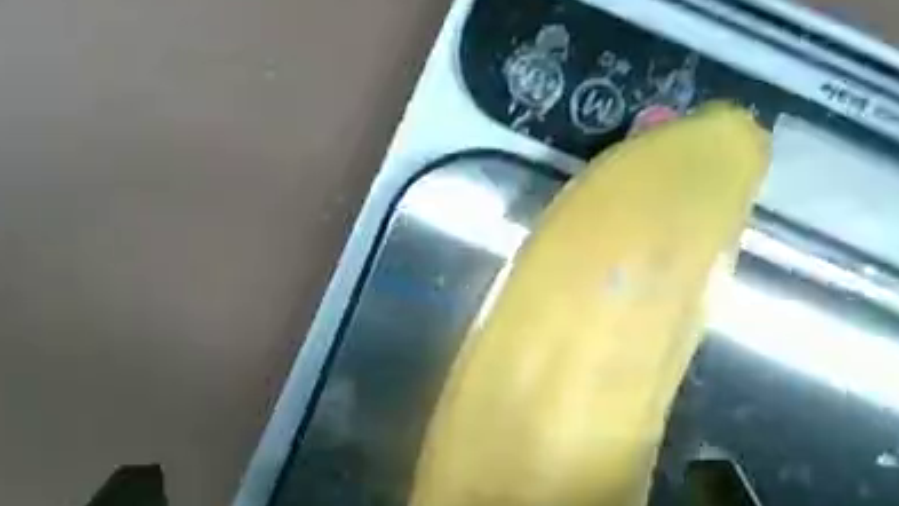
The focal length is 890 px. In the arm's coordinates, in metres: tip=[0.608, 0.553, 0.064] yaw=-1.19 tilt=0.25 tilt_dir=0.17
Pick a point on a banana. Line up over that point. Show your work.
Banana: pixel (577, 394)
Going straight down, the gripper lands at: (434, 467)
Error right in the image ≈ 0.024 m
Error up in the image ≈ 0.014 m
Image right, in the arm's axes = (cos(yaw), sin(yaw)) = (cos(-1.19), sin(-1.19)) = (0.372, -0.928)
Image up, in the arm's axes = (-sin(yaw), cos(yaw)) = (0.928, 0.372)
Move = error right × image right + error up × image up = 0.024 × (0.372, -0.928) + 0.014 × (0.928, 0.372) = (0.022, -0.017) m
New position = tip + move = (0.608, 0.553) + (0.022, -0.017) = (0.630, 0.536) m
Length of the move = √(0.022² + (-0.017)²) = 0.028 m
Lined up before moving (within 0.02 m)? 0.028 ≥ 0.02, so no
